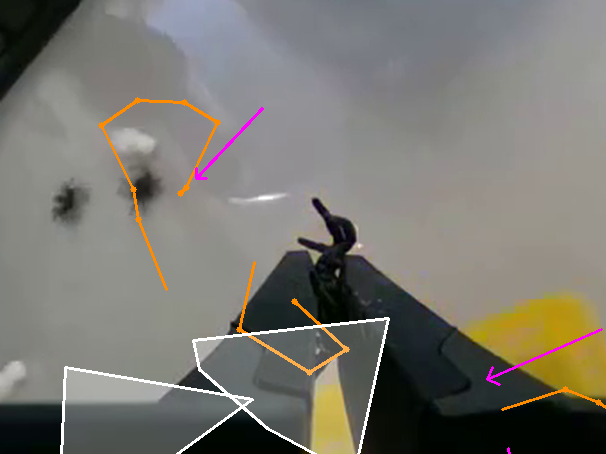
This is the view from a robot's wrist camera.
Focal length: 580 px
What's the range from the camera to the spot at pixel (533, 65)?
about 10.9 in
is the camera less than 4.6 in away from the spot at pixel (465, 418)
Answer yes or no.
yes
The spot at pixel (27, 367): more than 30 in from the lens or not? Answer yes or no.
no
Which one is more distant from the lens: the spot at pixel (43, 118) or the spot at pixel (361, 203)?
the spot at pixel (43, 118)
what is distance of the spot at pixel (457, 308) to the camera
about 10.4 in
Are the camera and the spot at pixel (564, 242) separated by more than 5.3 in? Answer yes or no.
yes
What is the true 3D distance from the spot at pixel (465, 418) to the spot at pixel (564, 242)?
about 8.6 in
